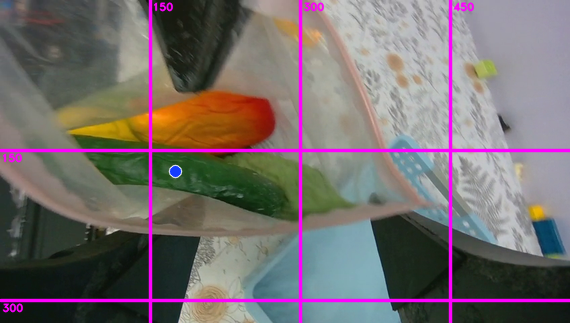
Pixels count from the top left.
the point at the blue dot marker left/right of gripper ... left
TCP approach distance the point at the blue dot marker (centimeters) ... 1.4
